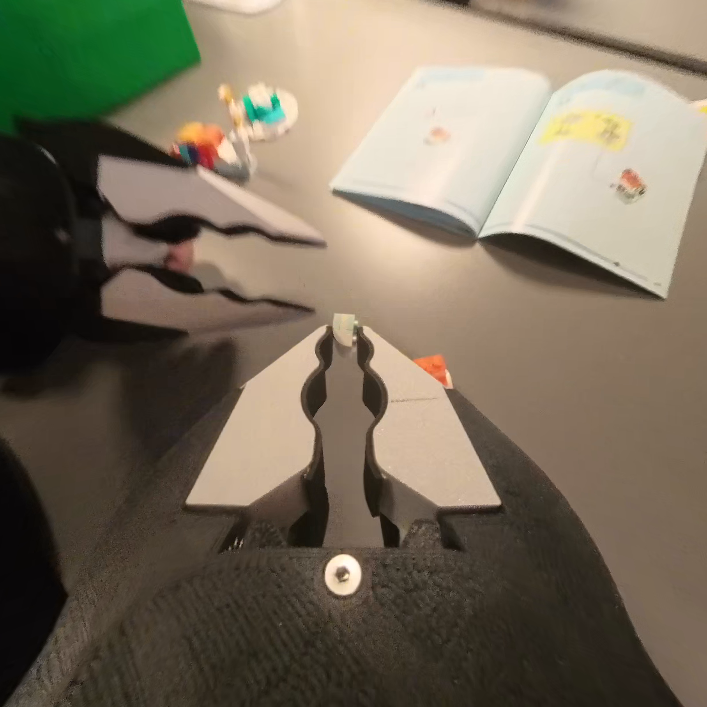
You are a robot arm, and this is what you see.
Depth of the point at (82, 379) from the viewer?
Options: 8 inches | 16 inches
8 inches
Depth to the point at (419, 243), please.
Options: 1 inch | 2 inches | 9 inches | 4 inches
9 inches
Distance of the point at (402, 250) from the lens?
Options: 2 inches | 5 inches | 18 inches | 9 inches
9 inches
